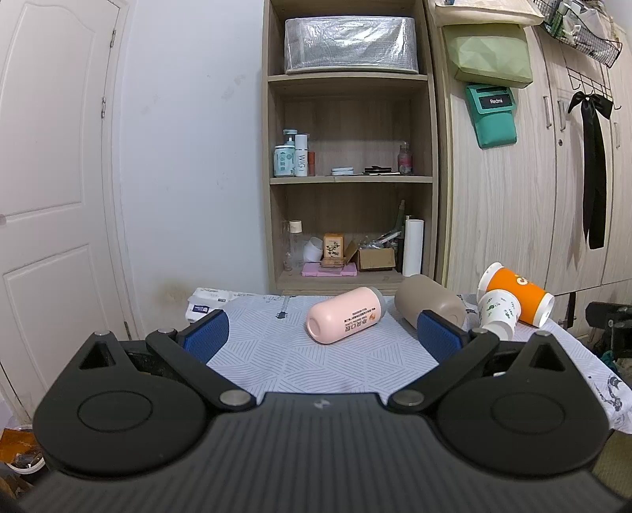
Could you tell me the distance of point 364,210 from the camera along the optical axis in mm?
1075

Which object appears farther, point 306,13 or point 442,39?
point 306,13

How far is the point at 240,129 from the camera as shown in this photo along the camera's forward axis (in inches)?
43.74

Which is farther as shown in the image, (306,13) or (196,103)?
(196,103)

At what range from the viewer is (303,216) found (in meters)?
1.088

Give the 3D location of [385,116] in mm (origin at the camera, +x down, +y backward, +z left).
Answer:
(-466, -996, -241)

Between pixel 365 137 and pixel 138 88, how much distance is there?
42.83 inches

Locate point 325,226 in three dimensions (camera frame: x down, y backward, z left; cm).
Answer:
(-6.1, -109.5, -2.2)

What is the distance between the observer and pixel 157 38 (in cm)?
100.4

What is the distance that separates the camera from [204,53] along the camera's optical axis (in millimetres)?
1035

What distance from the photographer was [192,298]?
3.277 ft

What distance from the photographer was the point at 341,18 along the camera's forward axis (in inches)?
26.00

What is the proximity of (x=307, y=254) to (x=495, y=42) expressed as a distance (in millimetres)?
891

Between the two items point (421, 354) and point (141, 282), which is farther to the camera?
point (141, 282)

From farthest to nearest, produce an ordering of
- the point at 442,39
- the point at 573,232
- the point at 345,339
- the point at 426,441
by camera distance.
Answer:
the point at 573,232 → the point at 442,39 → the point at 345,339 → the point at 426,441

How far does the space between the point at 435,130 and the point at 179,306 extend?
4.298ft

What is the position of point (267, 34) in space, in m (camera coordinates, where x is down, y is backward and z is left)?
(-0.608, -0.695, 0.152)

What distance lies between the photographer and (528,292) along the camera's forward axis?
15.67 inches

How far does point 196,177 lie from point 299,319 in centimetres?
93.2

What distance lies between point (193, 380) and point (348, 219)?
103.8cm

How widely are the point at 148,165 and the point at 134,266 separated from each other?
19.71 inches

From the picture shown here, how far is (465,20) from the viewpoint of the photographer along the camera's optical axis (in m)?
0.499

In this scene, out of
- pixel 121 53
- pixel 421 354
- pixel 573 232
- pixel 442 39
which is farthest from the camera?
pixel 121 53
